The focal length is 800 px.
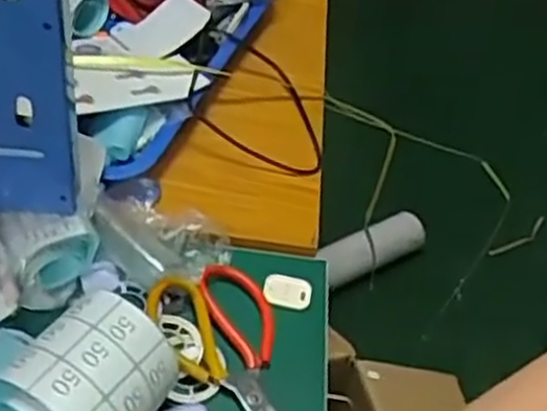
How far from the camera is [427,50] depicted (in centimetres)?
154.3

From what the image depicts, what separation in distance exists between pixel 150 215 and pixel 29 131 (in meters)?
0.152

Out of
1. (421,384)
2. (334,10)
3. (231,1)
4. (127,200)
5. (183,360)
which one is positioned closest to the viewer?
(183,360)

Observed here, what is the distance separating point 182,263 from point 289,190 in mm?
145

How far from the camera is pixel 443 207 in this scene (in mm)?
1703

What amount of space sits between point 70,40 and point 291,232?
0.291m

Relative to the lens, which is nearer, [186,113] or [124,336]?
[124,336]

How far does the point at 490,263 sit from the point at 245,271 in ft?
3.499

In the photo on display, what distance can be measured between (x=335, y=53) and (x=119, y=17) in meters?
0.693

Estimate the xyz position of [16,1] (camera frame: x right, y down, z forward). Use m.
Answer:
(-0.161, -0.127, 0.485)

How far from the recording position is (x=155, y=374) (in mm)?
554

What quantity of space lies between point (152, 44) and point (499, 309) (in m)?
1.044

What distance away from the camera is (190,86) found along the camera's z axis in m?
0.776

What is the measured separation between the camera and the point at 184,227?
2.257ft

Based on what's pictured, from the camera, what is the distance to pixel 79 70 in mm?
737

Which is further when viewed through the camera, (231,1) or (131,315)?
(231,1)

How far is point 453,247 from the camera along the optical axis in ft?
5.544

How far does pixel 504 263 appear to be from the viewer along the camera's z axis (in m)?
1.671

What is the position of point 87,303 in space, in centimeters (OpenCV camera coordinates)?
(-13.4, 7.1, 57.0)

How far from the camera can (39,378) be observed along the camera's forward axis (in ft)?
1.704

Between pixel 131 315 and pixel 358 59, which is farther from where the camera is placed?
pixel 358 59

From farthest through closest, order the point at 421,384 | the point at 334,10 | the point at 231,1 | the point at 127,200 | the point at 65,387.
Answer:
the point at 334,10
the point at 421,384
the point at 231,1
the point at 127,200
the point at 65,387

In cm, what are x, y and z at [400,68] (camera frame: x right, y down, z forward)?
(24.8, -27.0, 158.0)
